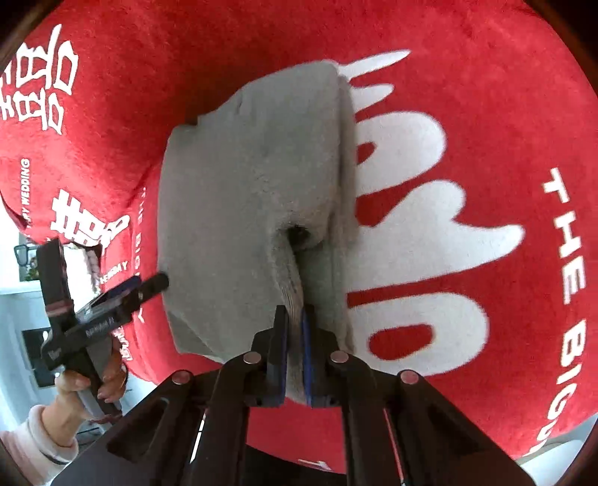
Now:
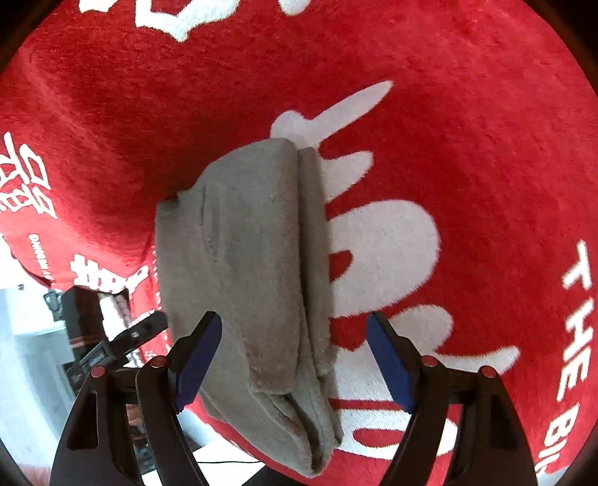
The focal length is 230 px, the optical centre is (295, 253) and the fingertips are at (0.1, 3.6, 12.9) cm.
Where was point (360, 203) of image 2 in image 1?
[382, 112]
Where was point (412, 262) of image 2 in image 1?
[426, 150]
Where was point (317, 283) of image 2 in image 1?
[349, 159]
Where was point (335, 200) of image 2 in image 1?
[362, 111]
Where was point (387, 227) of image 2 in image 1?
[404, 128]
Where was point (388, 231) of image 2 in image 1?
[405, 131]
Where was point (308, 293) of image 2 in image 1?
[343, 163]
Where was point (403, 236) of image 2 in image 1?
[418, 134]
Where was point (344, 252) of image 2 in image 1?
[369, 143]
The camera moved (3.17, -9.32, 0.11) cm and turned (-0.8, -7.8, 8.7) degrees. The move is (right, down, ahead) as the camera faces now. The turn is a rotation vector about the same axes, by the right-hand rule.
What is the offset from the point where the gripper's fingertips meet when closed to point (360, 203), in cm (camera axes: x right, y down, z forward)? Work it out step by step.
Match in image 1: (382, 112)
Lens distortion: too large to triangulate
Depth by eye ≈ 13.4 cm
Right of the camera ≈ 3.9 cm
Down from the camera ≈ -3.1 cm
Offset = (right, down, depth) - fingertips = (3.9, -3.1, 13.4) - (0.1, 3.6, 12.9) = (3.8, -6.7, 0.5) cm
Would closing now pinch that exact spot? no
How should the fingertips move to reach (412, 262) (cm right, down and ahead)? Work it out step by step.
Match in image 1: (426, 150)
Lens distortion: too large to triangulate
Depth by eye ≈ 11.6 cm
Right of the camera ≈ 6.5 cm
Down from the camera ≈ 0.5 cm
Offset = (right, down, depth) - fingertips = (6.5, 0.5, 11.6) - (0.1, 3.6, 12.9) = (6.4, -3.1, -1.3) cm
Would closing now pinch that exact spot? no
